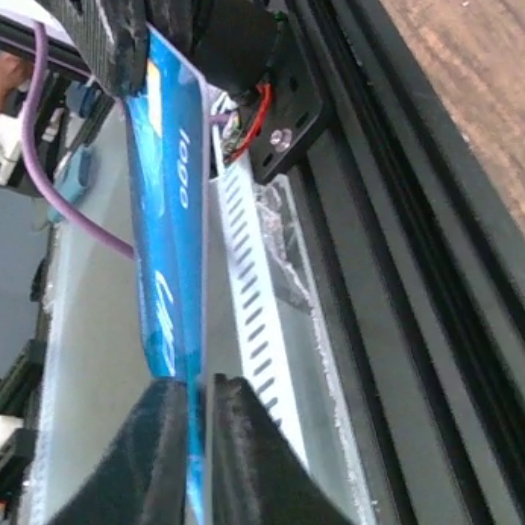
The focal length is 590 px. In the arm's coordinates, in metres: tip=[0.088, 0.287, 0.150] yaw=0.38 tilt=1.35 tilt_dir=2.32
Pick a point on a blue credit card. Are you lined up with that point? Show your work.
Blue credit card: pixel (167, 113)
Going straight down, the gripper lands at: (199, 410)
Offset right in the picture ~ 0.027 m, ignoring height (the point only appears left of the landing spot because of the viewpoint)
Offset up in the picture ~ 0.031 m
Picture right, in the arm's axes = (cos(yaw), sin(yaw)) = (cos(0.38), sin(0.38)) = (0.929, 0.371)
Picture up, in the arm's axes = (-sin(yaw), cos(yaw)) = (-0.371, 0.929)
Move = offset right * picture right + offset up * picture up = 0.027 * (0.929, 0.371) + 0.031 * (-0.371, 0.929) = (0.014, 0.039) m
New position = tip + move = (0.088, 0.287) + (0.014, 0.039) = (0.102, 0.326) m
Length of the move = sqrt(0.014**2 + 0.039**2) = 0.041 m
Lined up (within 0.02 m)? 0.041 >= 0.02, so no
